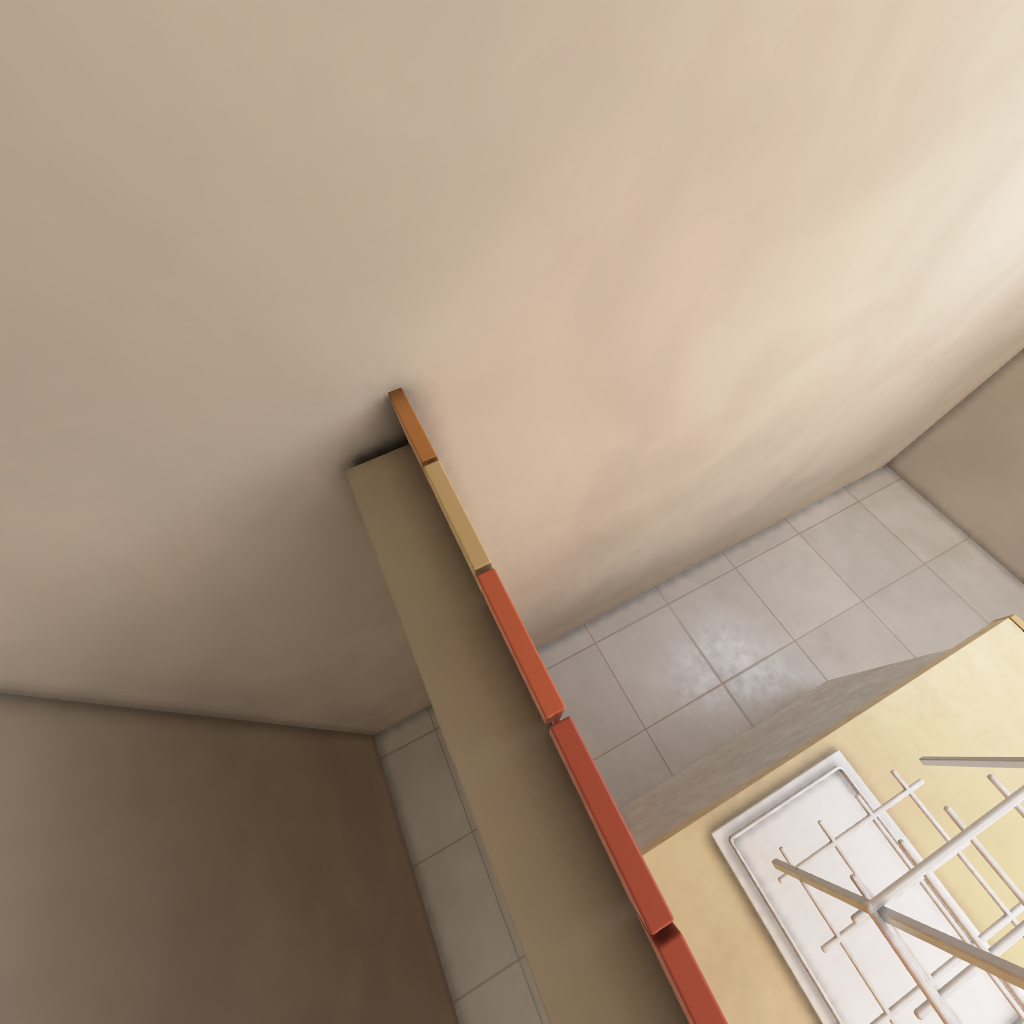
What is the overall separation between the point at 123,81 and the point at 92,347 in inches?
6.93

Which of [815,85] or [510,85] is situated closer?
[510,85]

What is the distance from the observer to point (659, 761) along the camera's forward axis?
177.8cm

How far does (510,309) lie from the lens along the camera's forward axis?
18.58 inches

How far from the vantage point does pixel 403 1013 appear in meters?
1.163

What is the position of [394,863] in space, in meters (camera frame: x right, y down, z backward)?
(-0.409, 1.222, -1.519)

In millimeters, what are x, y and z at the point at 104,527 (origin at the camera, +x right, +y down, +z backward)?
(-426, 16, -456)

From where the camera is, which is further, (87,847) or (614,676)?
(614,676)

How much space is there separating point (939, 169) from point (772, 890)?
4.220ft

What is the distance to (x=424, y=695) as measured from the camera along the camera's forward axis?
1.733m

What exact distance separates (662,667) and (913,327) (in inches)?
58.39

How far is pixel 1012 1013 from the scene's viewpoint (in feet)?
2.596

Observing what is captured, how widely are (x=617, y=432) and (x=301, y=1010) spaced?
124.9 cm

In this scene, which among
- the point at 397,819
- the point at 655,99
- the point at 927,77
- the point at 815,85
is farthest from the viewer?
the point at 397,819

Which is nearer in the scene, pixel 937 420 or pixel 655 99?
pixel 655 99

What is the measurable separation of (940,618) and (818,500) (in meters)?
0.712

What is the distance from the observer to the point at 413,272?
15.48 inches

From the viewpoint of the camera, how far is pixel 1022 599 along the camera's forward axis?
200.1cm

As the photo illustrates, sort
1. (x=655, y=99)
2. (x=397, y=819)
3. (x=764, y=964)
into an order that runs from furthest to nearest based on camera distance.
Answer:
(x=397, y=819) > (x=764, y=964) > (x=655, y=99)

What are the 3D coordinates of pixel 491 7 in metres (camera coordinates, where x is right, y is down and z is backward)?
(-0.013, -0.325, -0.282)

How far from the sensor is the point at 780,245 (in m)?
0.588

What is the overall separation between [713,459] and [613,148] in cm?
86.5

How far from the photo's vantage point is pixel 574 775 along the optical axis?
30.0cm
